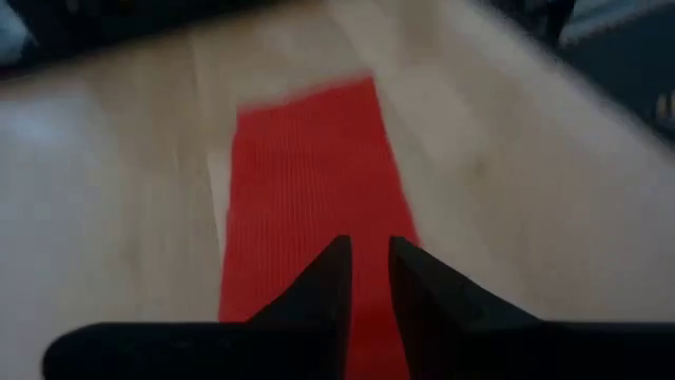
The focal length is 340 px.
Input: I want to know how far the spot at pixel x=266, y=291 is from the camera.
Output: 16.1 centimetres
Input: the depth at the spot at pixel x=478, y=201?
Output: 18.1 centimetres
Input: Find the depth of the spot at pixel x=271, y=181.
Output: 20.2 centimetres
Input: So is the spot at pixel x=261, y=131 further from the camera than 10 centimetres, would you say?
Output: yes
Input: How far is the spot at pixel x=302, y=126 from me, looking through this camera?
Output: 22.7 centimetres
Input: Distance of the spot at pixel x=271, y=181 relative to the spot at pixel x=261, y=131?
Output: 4.8 centimetres
